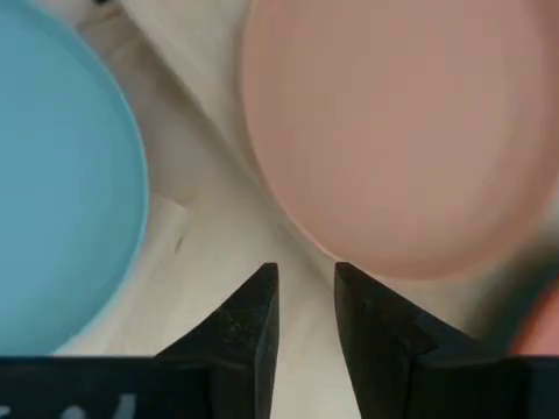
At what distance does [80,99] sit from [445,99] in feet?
0.631

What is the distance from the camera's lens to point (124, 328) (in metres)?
0.205

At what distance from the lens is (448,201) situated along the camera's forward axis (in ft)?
0.708

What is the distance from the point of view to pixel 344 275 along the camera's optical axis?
0.317ft

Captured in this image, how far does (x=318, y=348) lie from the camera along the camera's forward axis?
0.246 meters

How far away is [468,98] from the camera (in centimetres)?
21.4

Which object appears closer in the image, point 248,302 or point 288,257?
point 248,302

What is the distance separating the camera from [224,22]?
16.9 cm

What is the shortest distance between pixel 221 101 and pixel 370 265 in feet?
0.374

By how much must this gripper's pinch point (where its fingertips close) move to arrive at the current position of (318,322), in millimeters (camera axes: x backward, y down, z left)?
(-135, 55, -15)

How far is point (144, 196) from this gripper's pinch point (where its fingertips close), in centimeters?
11.4

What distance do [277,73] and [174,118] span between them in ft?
0.211

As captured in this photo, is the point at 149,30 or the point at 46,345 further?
the point at 46,345

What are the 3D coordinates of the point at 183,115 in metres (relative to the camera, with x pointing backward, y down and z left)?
(-0.206, -0.051, 0.053)

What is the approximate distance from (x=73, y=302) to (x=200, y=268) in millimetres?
67

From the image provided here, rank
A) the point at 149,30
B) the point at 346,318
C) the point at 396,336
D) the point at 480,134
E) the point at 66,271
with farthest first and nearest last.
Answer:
the point at 480,134, the point at 66,271, the point at 149,30, the point at 346,318, the point at 396,336

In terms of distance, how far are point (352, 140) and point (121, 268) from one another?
13.6cm

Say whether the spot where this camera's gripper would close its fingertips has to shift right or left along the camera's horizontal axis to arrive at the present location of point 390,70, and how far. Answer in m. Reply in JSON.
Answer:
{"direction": "right", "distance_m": 0.048}

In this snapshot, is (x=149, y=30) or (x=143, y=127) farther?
(x=143, y=127)

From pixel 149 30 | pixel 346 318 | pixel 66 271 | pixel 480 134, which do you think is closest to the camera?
pixel 346 318

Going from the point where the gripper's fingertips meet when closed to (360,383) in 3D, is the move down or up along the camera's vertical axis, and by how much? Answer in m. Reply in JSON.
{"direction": "down", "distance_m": 0.020}

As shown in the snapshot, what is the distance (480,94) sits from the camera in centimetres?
21.6

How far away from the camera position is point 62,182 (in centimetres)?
18.8

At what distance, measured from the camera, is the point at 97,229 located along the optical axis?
0.635 ft

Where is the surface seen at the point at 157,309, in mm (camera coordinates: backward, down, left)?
(-209, 56, 68)

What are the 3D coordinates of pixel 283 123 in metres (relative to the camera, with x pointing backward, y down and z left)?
(-0.181, -0.041, -0.002)

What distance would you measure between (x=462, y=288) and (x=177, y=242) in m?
0.170
